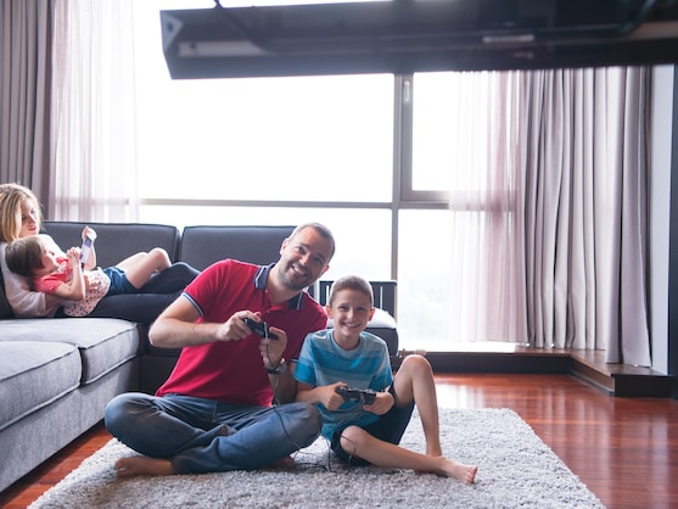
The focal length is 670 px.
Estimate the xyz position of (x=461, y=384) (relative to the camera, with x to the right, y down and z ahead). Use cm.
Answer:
(63, 67, 346)

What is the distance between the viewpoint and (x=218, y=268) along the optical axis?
1939 millimetres

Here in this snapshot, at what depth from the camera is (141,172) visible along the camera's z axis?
13.8 ft

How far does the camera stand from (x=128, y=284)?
2.92 meters

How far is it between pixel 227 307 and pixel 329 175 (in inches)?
95.7

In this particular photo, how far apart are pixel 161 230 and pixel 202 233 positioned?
0.21 meters

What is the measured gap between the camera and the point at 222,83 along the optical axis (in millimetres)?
4225

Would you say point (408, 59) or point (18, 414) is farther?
point (18, 414)

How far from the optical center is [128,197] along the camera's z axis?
4.05 metres

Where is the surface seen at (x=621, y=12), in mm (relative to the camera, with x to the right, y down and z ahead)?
(487, -416, 1159)

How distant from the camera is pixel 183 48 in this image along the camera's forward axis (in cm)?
130

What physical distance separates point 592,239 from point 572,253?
135mm

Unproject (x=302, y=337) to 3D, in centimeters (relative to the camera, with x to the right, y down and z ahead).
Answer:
(-11, 25, 199)

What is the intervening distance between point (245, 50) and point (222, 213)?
9.91 ft

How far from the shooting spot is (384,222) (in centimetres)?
420

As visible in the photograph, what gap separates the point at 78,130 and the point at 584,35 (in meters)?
3.48

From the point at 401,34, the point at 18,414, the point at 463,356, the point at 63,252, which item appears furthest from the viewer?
the point at 463,356

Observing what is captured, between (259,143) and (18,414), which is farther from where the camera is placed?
(259,143)

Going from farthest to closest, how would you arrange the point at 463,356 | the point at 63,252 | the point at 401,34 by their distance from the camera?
the point at 463,356 → the point at 63,252 → the point at 401,34

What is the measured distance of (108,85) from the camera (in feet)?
13.3

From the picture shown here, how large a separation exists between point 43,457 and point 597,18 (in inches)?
69.6

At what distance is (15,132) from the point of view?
4.01 metres

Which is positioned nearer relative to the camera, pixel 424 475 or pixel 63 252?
pixel 424 475
